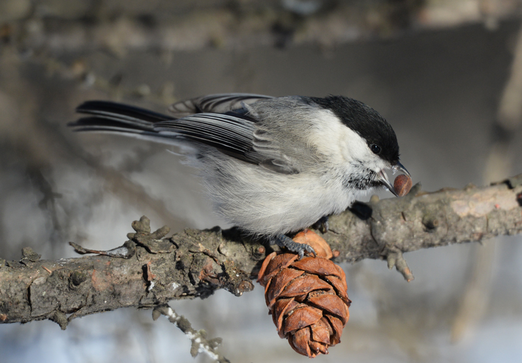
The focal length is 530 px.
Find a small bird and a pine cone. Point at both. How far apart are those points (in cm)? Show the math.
Small bird: pixel (267, 153), depth: about 19.2 cm
Pine cone: pixel (306, 300), depth: about 15.4 cm
Offset in the image plane: about 4.6 cm
Depth offset = 19.2 - 15.4 = 3.8 cm
Distance = sqrt(offset in the image plane^2 + depth offset^2) = sqrt(4.6^2 + 3.8^2) = 6.0 cm
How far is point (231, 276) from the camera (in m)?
0.15
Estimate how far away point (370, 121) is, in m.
0.18
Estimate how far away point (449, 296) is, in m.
0.28
